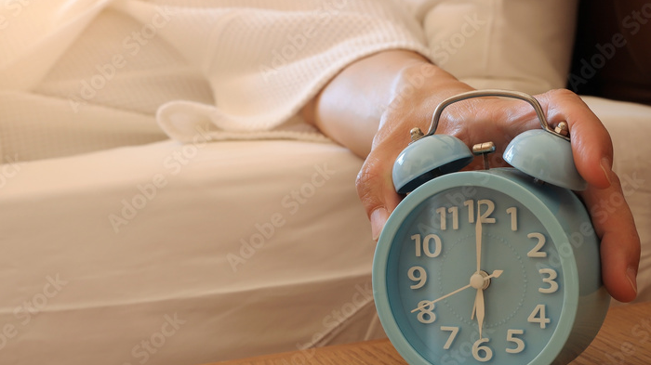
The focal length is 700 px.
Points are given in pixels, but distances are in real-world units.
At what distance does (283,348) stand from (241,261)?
4.1 inches

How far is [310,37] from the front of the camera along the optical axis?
955 mm

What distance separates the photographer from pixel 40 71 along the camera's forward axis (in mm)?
969

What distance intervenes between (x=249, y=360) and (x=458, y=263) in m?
0.19

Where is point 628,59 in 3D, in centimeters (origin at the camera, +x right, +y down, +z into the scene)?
(48, -19, 107)

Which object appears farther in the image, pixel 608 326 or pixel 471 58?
pixel 471 58

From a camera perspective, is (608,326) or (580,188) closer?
(580,188)

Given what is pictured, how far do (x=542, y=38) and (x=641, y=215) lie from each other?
332 millimetres

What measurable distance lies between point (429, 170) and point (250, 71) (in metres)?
0.56

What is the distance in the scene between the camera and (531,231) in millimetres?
473

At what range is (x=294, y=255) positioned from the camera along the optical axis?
2.55ft

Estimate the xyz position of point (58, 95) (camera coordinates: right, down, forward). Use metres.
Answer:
(-0.37, -0.12, 0.99)

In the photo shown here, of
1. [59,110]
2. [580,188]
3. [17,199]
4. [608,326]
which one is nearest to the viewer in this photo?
[580,188]

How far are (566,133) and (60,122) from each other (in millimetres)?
736

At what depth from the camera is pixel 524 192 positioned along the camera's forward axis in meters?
0.46

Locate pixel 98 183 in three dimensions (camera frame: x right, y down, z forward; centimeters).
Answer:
(-24, 0, 76)

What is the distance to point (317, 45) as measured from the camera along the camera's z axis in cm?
95

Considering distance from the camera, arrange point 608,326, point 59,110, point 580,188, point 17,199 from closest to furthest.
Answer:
point 580,188, point 608,326, point 17,199, point 59,110

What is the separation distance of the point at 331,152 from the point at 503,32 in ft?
1.14

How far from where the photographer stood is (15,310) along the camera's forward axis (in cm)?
72

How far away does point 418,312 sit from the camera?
0.52 metres

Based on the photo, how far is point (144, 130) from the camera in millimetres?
1042

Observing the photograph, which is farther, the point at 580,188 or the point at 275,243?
the point at 275,243
